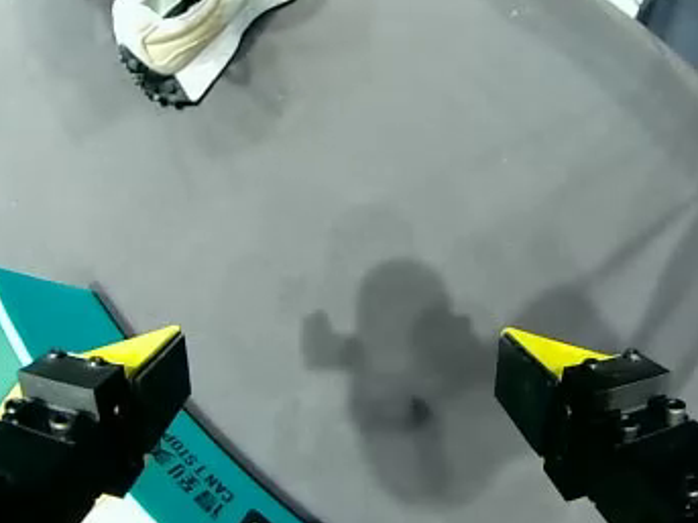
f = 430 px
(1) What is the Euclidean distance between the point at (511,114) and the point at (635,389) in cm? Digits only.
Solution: 34.5
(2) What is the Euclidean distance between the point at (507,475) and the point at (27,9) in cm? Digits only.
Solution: 81.2
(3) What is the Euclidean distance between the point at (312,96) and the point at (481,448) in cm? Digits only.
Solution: 34.0
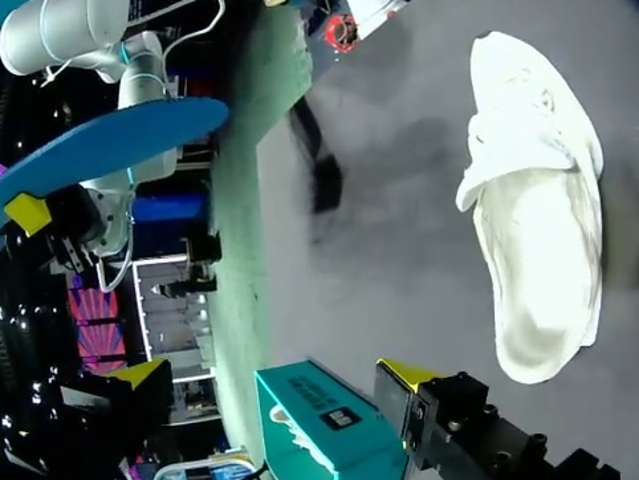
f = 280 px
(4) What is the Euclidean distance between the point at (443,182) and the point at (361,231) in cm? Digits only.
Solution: 17.8
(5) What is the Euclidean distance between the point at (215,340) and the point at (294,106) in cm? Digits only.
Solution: 707.7
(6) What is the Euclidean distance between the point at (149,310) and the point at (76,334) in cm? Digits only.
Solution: 217.4
